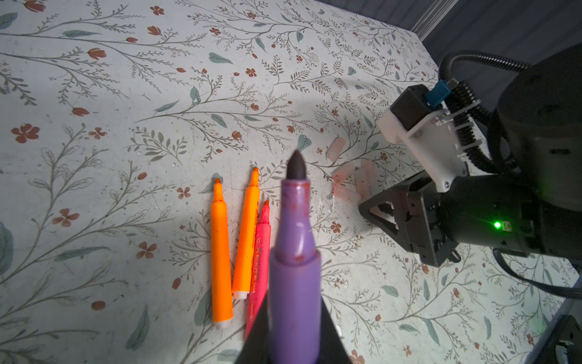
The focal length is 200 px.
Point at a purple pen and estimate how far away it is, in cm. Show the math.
Pixel: (302, 326)
Edge pixels: (269, 257), (320, 257)
Size in pixels = 320 - 269 = 51 px
True size ≈ 1.3 cm
Distance = focal length · true size / size in pixels = 200 · 1.3 / 51 = 5.1 cm
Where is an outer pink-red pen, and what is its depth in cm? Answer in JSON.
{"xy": [259, 279], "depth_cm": 17.8}
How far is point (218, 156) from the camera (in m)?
0.223
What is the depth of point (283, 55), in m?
0.338
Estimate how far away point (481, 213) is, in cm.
15.1
